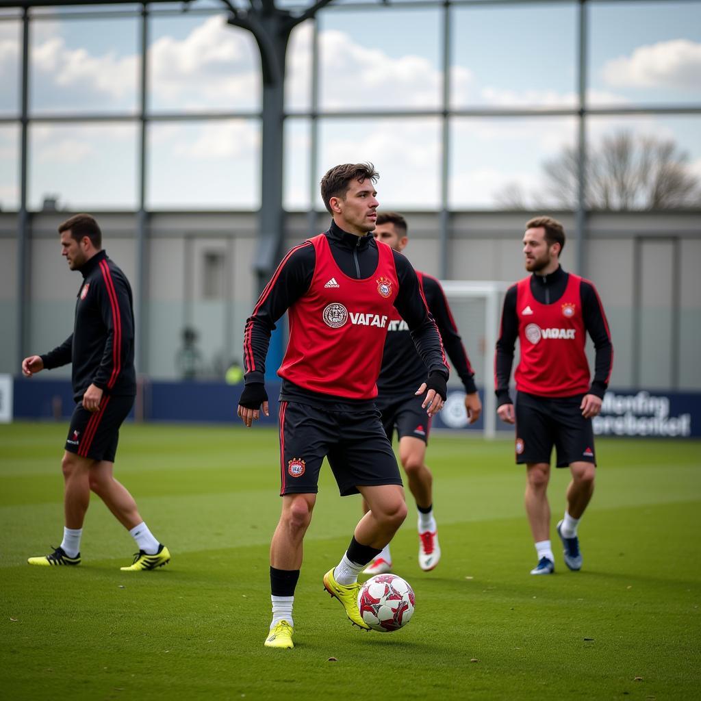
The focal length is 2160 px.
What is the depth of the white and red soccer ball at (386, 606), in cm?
984.3
